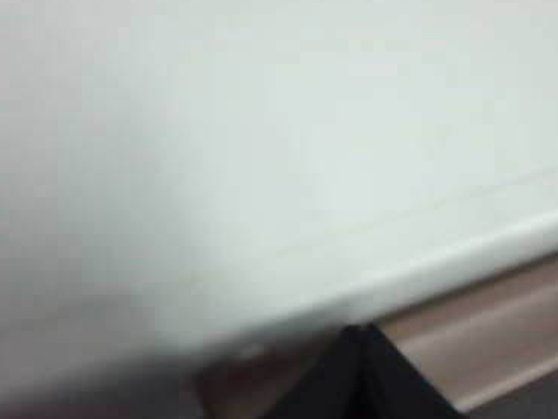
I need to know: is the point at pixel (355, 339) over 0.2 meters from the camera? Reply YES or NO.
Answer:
NO
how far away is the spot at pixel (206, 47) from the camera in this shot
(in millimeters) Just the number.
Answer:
178
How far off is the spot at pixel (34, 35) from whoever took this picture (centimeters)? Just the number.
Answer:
17.2
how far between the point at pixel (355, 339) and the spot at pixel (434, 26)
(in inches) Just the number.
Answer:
4.4
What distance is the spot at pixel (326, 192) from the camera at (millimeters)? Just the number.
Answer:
153
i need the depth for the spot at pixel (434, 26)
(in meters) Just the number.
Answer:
0.196
